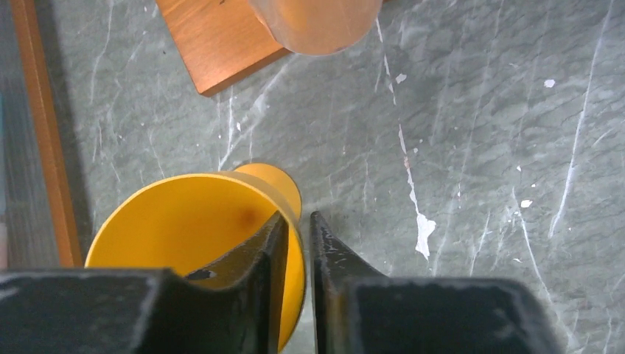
In this image, the depth of pixel <424, 182> is roughly 26.3 centimeters.
The distance between the camera and pixel <391, 95> comes out to 26.2 centimeters.
Of pixel <70, 141> and pixel <188, 34>, the one in front from the camera's view is pixel <188, 34>.
Looking through the camera, pixel <543, 202> is about 24.9 centimeters away.
The camera sees pixel <113, 149> at a depth of 30.4 centimeters.
The camera is separated from pixel <231, 130> by 28.5 centimeters.
